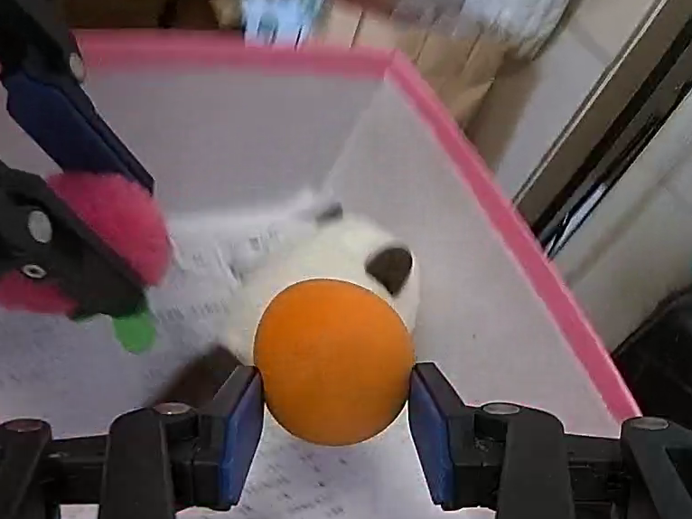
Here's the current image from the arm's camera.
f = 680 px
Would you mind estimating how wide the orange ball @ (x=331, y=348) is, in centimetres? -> 3.5cm
